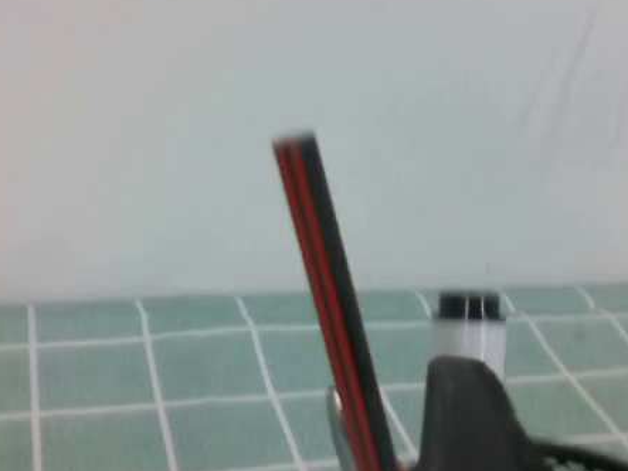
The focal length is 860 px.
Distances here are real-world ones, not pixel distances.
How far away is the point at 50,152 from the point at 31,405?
0.333ft

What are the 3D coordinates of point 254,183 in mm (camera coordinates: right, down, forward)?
(-27, -23, 385)

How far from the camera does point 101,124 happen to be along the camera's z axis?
0.348 meters

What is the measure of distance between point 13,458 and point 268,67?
0.599 ft

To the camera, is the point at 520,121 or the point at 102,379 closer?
the point at 102,379

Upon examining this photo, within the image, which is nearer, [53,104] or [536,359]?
[53,104]

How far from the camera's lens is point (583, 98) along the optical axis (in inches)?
16.41

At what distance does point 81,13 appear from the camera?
1.064 feet

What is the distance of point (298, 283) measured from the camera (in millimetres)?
423

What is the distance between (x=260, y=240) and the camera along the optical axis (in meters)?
0.401

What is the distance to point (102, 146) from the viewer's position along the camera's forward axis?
35.3cm

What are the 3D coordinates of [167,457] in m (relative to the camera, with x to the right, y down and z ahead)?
(-0.054, 0.082, 0.314)

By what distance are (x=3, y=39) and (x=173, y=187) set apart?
0.093 m

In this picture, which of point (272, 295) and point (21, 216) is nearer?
point (21, 216)

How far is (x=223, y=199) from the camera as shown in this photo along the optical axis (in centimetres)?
38.3

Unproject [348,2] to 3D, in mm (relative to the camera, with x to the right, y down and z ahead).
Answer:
(14, -96, 356)

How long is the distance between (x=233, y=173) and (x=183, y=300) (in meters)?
0.069

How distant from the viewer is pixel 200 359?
367 millimetres

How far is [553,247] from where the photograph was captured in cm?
46.1

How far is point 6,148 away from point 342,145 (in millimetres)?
145

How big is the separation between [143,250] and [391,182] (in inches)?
4.75
